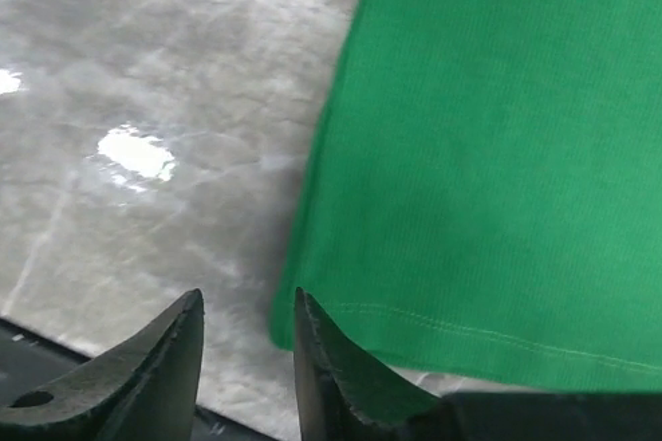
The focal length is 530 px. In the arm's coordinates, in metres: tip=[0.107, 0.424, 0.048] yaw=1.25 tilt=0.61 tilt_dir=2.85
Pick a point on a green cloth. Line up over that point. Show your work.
Green cloth: at (488, 229)
Spot straight below the gripper: (253, 268)
Offset right in the picture ≈ 0.079 m
Offset up in the picture ≈ 0.015 m
Picture right, in the arm's axes = (cos(yaw), sin(yaw)) = (cos(1.25), sin(1.25)) = (0.315, 0.949)
Picture up, in the arm's axes = (-sin(yaw), cos(yaw)) = (-0.949, 0.315)
Move = offset right · picture right + offset up · picture up = 0.079 · (0.315, 0.949) + 0.015 · (-0.949, 0.315) = (0.011, 0.080) m
Target = tip + move = (0.107, 0.424) + (0.011, 0.080) = (0.118, 0.504) m
Length of the move = √(0.011² + 0.080²) = 0.081 m
Lined up to begin with (within 0.02 m)? 0.081 ≥ 0.02, so no
